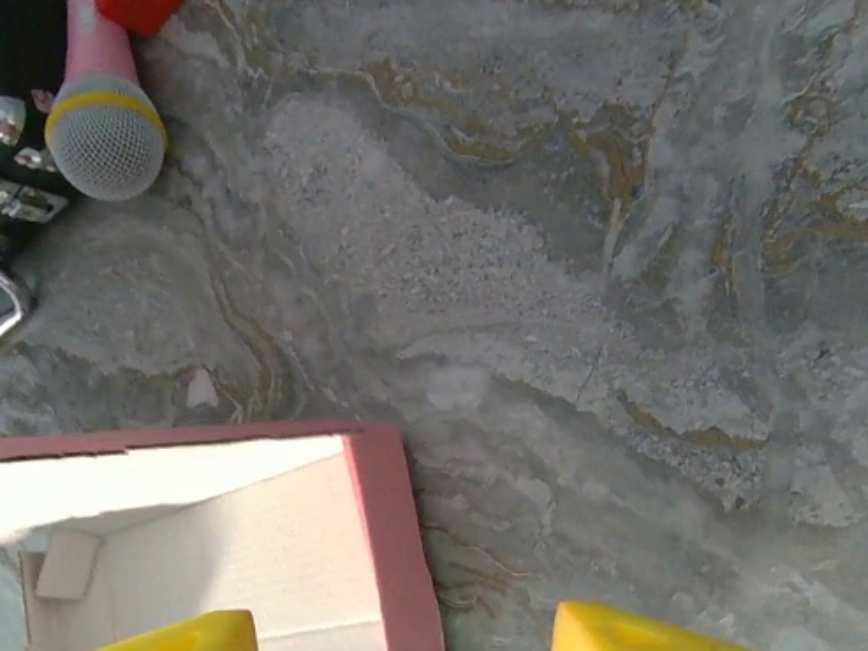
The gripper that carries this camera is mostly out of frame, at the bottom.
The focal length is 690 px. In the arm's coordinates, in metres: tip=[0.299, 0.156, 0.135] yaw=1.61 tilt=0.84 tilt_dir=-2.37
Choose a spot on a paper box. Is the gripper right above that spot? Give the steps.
Paper box: at (284, 523)
Where the gripper would land: (665, 554)
Gap right in the image ~ -0.145 m
Gap up in the image ~ 0.005 m
Image right, in the arm's axes = (cos(yaw), sin(yaw)) = (cos(1.61), sin(1.61)) = (-0.039, 0.999)
Image up, in the arm's axes = (-sin(yaw), cos(yaw)) = (-0.999, -0.039)
Move = gap right * image right + gap up * image up = -0.145 * (-0.039, 0.999) + 0.005 * (-0.999, -0.039) = (0.001, -0.145) m
New position = tip + move = (0.299, 0.156) + (0.001, -0.145) = (0.300, 0.011) m
Length of the move = sqrt(0.001**2 + (-0.145)**2) = 0.145 m
Lined up (within 0.02 m)? 0.145 >= 0.02, so no
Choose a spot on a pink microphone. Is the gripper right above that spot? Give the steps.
Pink microphone: at (104, 132)
Where the gripper would land: (665, 554)
Gap right in the image ~ -0.211 m
Gap up in the image ~ 0.172 m
Image right, in the arm's axes = (cos(yaw), sin(yaw)) = (cos(1.61), sin(1.61)) = (-0.039, 0.999)
Image up, in the arm's axes = (-sin(yaw), cos(yaw)) = (-0.999, -0.039)
Move = gap right * image right + gap up * image up = -0.211 * (-0.039, 0.999) + 0.172 * (-0.999, -0.039) = (-0.164, -0.217) m
New position = tip + move = (0.299, 0.156) + (-0.164, -0.217) = (0.135, -0.061) m
Length of the move = sqrt((-0.164)**2 + (-0.217)**2) = 0.272 m
Lined up (within 0.02 m)? 0.272 >= 0.02, so no
